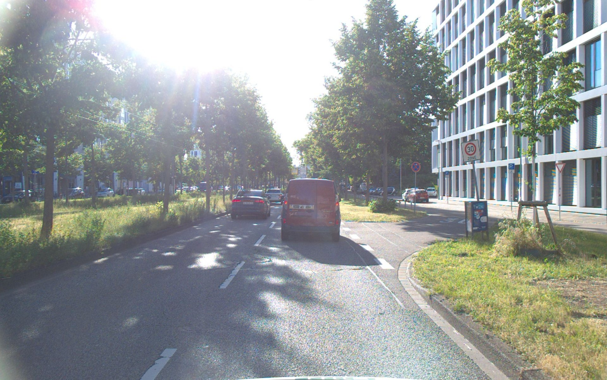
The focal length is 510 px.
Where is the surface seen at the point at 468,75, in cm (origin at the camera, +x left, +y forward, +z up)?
(-1680, 5374, 1112)

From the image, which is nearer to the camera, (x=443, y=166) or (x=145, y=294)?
(x=145, y=294)

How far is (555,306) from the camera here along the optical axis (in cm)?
601

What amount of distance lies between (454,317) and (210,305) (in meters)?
3.05

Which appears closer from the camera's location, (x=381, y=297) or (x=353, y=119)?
(x=381, y=297)

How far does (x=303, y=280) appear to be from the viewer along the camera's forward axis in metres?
8.60

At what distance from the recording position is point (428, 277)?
814 centimetres

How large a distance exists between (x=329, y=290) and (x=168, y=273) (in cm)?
310

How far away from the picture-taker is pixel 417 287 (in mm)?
8131

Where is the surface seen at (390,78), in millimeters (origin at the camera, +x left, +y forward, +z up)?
(-4720, 29353, 5958)

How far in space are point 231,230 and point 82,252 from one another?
314 inches

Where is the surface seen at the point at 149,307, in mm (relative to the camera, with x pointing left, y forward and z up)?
(2040, 6527, -1468)

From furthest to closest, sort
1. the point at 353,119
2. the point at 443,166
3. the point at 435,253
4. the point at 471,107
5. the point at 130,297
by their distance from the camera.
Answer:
the point at 443,166
the point at 471,107
the point at 353,119
the point at 435,253
the point at 130,297

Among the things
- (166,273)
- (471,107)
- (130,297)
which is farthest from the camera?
(471,107)

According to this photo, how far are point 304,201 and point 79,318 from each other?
8.67 meters

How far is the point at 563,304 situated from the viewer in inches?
249

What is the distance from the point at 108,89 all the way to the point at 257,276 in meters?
5.87

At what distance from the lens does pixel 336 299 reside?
711 cm

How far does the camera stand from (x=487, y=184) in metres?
48.2

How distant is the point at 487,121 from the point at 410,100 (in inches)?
803

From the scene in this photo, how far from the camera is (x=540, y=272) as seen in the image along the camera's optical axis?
846 centimetres

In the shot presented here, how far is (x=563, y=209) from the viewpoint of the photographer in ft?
111

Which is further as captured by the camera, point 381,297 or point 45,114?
point 45,114
